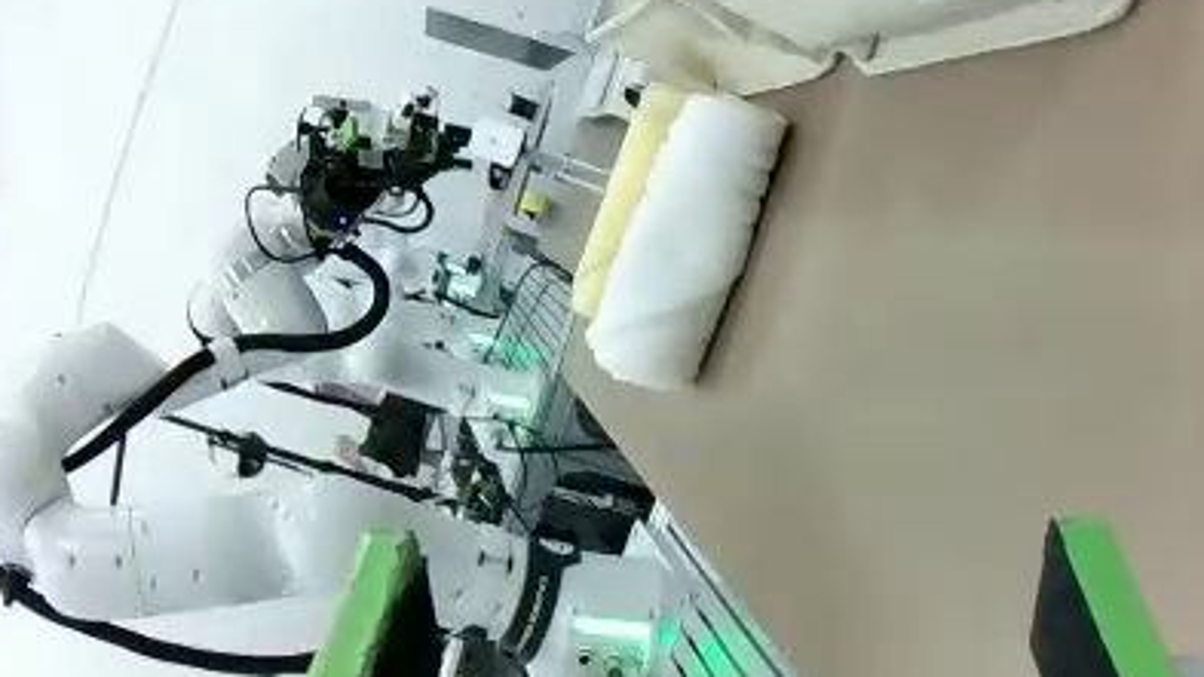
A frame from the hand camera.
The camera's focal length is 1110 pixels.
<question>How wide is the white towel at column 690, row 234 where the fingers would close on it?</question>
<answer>It measures about 82 mm.</answer>
